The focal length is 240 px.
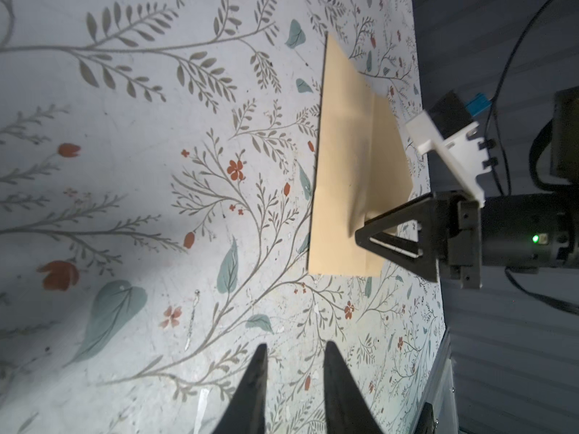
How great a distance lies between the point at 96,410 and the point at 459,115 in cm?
28.0

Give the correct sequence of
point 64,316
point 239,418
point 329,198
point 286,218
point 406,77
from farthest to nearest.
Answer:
point 406,77 > point 329,198 > point 286,218 > point 64,316 > point 239,418

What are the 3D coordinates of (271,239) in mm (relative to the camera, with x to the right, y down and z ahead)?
(-13, 16, 179)

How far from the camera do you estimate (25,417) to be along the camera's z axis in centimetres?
9.0

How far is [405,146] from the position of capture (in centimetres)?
40.1

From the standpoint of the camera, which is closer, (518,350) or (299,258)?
(299,258)

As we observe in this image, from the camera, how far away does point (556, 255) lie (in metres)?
0.173

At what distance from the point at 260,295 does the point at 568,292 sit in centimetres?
58.9

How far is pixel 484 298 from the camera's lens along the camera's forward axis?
1.696ft

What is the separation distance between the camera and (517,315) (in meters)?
0.484

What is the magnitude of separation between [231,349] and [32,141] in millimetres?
133

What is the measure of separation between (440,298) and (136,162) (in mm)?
609

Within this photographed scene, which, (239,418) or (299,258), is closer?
(239,418)

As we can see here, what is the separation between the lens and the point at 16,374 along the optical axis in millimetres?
89

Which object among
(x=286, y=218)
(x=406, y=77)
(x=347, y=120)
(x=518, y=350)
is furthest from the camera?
(x=518, y=350)

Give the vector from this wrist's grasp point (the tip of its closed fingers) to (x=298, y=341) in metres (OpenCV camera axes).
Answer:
(0.005, 0.043, 0.102)

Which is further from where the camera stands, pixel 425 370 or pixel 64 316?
pixel 425 370

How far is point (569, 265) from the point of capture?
0.563 feet

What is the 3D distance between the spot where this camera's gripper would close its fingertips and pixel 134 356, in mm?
77

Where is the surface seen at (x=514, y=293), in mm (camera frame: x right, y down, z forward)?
(457, 146, 480)

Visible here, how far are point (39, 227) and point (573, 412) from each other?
0.823m

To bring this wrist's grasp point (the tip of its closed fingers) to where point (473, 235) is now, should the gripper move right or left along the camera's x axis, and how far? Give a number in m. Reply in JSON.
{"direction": "right", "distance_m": 0.136}

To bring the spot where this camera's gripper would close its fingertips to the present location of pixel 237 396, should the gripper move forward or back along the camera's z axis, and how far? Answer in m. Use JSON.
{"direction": "back", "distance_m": 0.026}

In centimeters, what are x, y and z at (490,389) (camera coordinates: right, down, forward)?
(46.5, 37.4, 54.9)

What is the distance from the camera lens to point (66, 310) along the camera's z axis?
0.326 ft

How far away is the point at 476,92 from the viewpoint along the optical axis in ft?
1.505

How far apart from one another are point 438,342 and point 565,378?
231 mm
